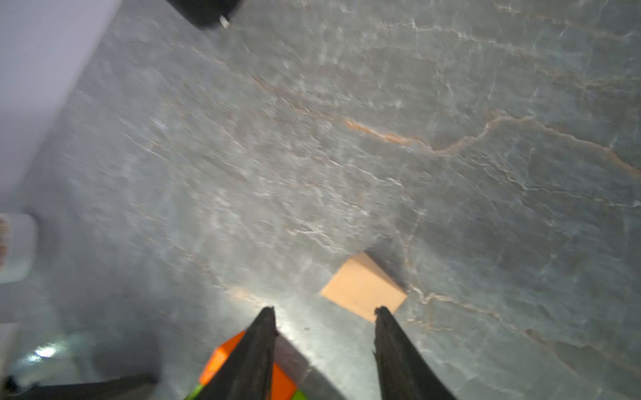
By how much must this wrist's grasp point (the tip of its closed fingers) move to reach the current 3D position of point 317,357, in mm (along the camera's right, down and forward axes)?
(-4, 64, 74)

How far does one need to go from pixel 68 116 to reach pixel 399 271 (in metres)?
0.504

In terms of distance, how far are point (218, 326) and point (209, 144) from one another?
16.4 centimetres

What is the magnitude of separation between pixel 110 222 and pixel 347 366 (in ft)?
1.010

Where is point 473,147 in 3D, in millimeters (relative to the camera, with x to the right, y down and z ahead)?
(103, -30, 152)

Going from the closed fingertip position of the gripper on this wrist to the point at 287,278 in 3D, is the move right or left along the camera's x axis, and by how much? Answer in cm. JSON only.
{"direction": "left", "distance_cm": 2.9}

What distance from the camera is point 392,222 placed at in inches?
6.43

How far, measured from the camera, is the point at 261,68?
0.221m

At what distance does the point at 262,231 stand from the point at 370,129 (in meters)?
0.121

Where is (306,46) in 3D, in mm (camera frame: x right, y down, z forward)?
(-14, -128, 207)

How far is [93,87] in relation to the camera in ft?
1.079

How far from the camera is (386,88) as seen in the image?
17.7 centimetres

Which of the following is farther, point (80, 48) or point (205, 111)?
point (80, 48)

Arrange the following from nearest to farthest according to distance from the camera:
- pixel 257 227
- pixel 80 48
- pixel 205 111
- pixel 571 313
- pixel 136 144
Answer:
pixel 571 313
pixel 257 227
pixel 205 111
pixel 136 144
pixel 80 48

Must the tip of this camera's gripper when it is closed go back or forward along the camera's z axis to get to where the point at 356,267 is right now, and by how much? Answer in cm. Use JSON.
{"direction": "forward", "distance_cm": 6.0}

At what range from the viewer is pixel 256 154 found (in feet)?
0.692

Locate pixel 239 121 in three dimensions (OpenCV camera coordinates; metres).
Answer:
(-0.081, -0.068, 0.223)

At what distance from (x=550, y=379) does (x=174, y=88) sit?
0.392 meters

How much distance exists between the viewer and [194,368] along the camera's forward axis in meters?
0.205

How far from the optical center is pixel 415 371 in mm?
62

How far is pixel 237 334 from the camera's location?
7.66 inches

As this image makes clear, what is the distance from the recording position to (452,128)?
0.158 m

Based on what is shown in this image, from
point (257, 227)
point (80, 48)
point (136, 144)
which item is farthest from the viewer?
point (80, 48)

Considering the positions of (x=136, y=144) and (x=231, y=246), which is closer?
(x=231, y=246)

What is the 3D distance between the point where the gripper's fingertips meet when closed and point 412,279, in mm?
86

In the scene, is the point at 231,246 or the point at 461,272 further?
the point at 231,246

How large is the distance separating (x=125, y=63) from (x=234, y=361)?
0.404 meters
